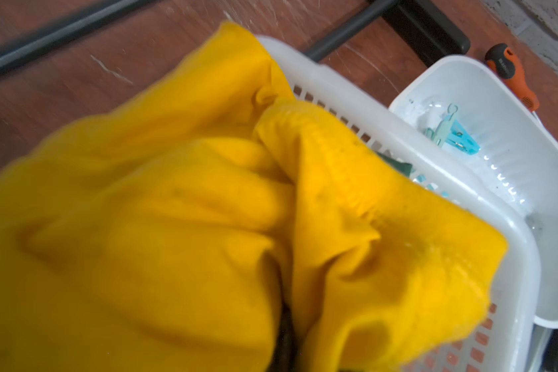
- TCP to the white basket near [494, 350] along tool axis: 1.8 centimetres
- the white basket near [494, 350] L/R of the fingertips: Right
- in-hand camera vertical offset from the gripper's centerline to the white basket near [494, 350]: 6.7 centimetres down
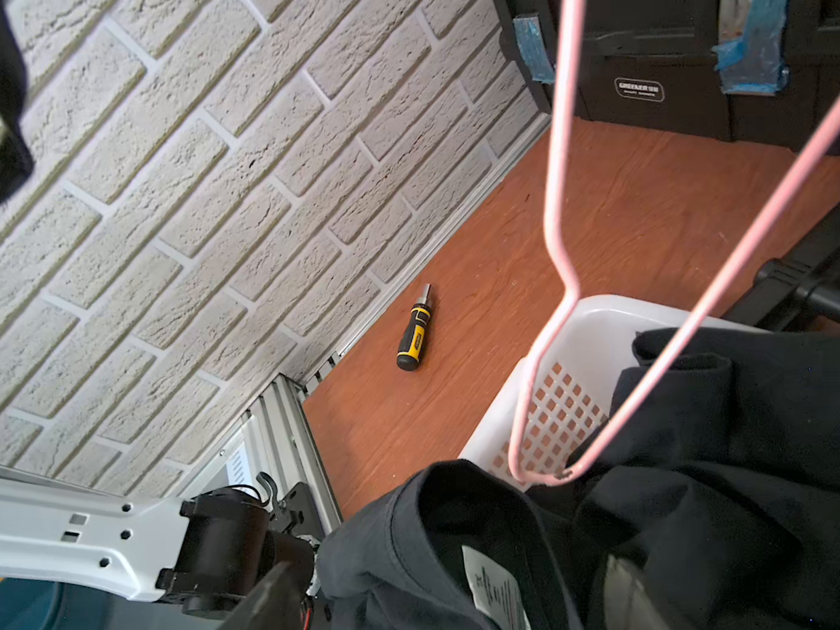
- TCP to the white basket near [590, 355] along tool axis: 19.4 centimetres
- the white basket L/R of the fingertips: Right
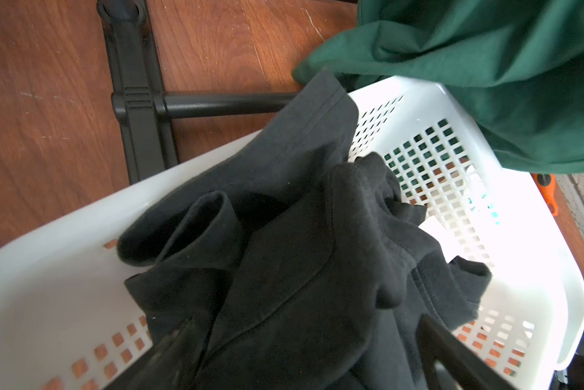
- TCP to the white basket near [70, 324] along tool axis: 0.8 centimetres
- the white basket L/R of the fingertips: Left
